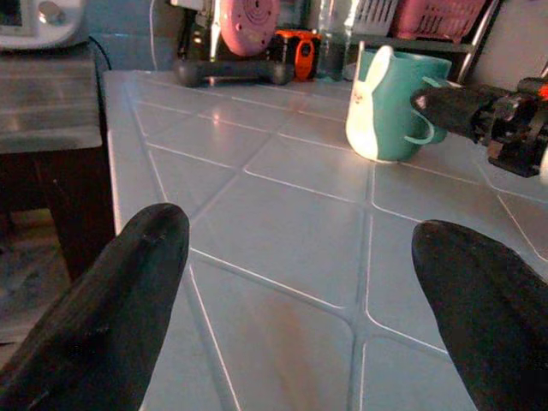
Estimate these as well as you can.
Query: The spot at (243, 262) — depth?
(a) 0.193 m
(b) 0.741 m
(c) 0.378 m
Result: a
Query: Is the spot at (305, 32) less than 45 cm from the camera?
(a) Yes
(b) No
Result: b
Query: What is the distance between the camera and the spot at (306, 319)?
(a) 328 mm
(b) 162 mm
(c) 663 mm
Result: b
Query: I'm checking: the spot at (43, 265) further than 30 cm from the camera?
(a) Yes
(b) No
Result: a
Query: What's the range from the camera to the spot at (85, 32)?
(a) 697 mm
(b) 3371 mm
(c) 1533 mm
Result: a
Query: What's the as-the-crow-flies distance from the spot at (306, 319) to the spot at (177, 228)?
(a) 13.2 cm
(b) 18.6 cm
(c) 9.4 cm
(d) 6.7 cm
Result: c
